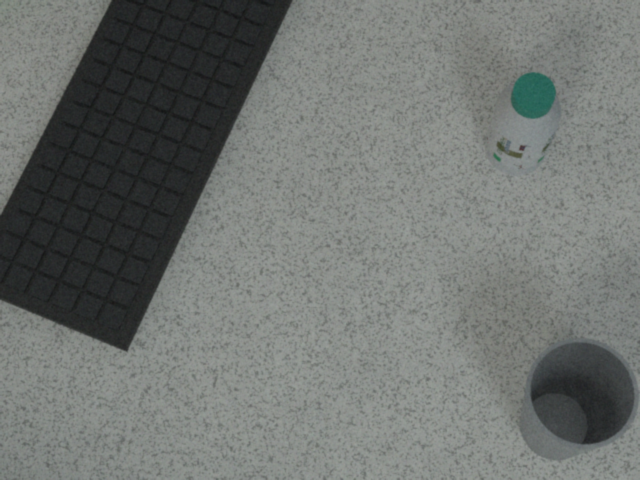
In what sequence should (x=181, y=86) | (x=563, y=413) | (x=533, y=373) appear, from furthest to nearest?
(x=181, y=86)
(x=563, y=413)
(x=533, y=373)

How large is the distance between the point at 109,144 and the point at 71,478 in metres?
0.25

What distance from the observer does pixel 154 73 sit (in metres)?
1.06

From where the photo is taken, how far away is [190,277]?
3.352 feet

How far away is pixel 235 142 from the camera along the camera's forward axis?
1.06 metres

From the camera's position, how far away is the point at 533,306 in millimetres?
1013

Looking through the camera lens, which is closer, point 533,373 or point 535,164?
point 533,373

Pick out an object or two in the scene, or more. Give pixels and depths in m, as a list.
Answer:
- bottle [523, 124]: 0.970 m
- keyboard [129, 159]: 1.034 m

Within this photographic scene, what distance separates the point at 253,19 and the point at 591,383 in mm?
382

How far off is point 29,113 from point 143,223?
0.14 meters

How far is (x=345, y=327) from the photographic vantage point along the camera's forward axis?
1.01m

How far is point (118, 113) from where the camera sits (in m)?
1.04

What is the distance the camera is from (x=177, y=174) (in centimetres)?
102.9

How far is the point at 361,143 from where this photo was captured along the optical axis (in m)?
1.05

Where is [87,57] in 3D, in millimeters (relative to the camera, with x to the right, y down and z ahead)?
(-180, -142, 1064)

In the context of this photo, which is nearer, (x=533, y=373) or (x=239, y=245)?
(x=533, y=373)

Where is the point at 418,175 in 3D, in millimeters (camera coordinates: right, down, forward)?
(75, -49, 1046)

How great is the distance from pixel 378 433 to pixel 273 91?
0.28m
